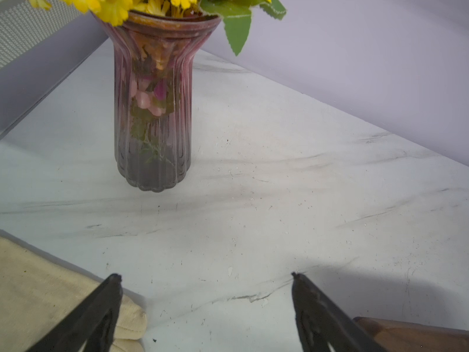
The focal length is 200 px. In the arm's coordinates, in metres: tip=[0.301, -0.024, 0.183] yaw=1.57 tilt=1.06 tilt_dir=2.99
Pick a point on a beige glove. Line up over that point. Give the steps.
Beige glove: at (9, 289)
Going straight down, the gripper lands at: (174, 299)
Offset right in the image: about -0.163 m
Offset up in the image: about 0.007 m
Image right, in the arm's axes = (cos(yaw), sin(yaw)) = (cos(1.57), sin(1.57)) = (0.001, 1.000)
Image up, in the arm's axes = (-sin(yaw), cos(yaw)) = (-1.000, 0.001)
Move = offset right * image right + offset up * image up = -0.163 * (0.001, 1.000) + 0.007 * (-1.000, 0.001) = (-0.007, -0.163) m
Target = tip + move = (0.301, -0.024) + (-0.007, -0.163) = (0.294, -0.187) m
Length of the move = sqrt((-0.007)^2 + (-0.163)^2) = 0.163 m
Already lined up (within 0.02 m)? 0.163 >= 0.02, so no
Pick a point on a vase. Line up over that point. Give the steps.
Vase: at (153, 121)
Going straight down, the gripper lands at: (174, 299)
Offset right in the image: about -0.044 m
Offset up in the image: about 0.127 m
Image right, in the arm's axes = (cos(yaw), sin(yaw)) = (cos(1.57), sin(1.57)) = (0.001, 1.000)
Image up, in the arm's axes = (-sin(yaw), cos(yaw)) = (-1.000, 0.001)
Move = offset right * image right + offset up * image up = -0.044 * (0.001, 1.000) + 0.127 * (-1.000, 0.001) = (-0.127, -0.044) m
Target = tip + move = (0.301, -0.024) + (-0.127, -0.044) = (0.174, -0.068) m
Length of the move = sqrt((-0.127)^2 + (-0.044)^2) = 0.134 m
Already lined up (within 0.02 m)? 0.134 >= 0.02, so no
